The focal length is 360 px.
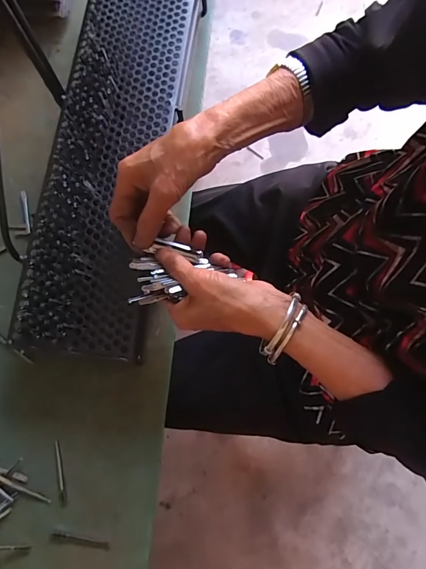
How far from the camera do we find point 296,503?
95.4cm

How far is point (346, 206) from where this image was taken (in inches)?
16.26

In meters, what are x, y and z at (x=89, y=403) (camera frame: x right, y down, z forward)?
(-0.148, 0.143, 0.432)

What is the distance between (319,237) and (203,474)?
0.789 meters

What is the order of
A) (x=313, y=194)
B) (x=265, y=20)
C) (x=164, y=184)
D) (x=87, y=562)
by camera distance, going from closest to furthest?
(x=164, y=184)
(x=87, y=562)
(x=313, y=194)
(x=265, y=20)

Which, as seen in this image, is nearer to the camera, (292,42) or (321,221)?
(321,221)

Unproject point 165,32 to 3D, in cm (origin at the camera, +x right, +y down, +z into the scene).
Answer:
(-6.0, -31.7, 44.9)

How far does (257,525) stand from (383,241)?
0.921 m

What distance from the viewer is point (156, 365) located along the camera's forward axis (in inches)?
17.51

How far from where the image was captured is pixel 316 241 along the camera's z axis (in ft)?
1.411

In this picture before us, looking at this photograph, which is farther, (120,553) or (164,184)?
(120,553)

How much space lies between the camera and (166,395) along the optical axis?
44.5cm

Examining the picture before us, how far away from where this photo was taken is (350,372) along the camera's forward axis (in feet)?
1.001

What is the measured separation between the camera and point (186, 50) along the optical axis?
1.465 feet

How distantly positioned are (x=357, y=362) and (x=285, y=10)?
1.508 m

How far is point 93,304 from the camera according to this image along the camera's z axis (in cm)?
38.0

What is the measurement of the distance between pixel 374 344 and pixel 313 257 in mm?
118

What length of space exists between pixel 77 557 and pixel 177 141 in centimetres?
44.6

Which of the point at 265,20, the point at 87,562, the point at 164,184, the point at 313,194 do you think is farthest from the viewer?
the point at 265,20

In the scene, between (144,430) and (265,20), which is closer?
(144,430)

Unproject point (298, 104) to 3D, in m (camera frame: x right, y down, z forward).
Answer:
(0.084, -0.178, 0.356)

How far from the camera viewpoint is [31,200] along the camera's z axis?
486 mm

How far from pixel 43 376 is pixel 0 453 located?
0.316ft
